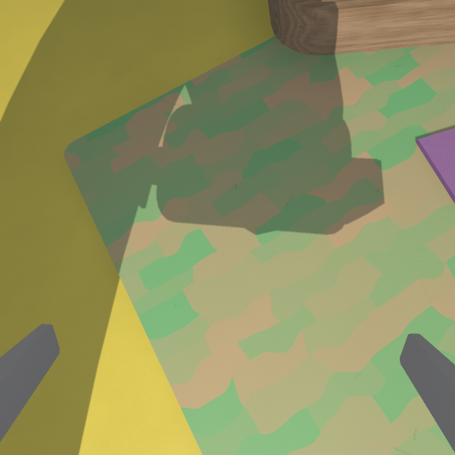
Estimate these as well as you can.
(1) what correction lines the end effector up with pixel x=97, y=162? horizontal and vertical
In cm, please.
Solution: left by 8.4 cm / up by 3.1 cm
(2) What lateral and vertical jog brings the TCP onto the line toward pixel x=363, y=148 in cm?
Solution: right by 7.8 cm / up by 4.1 cm
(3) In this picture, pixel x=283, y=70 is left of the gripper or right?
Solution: right
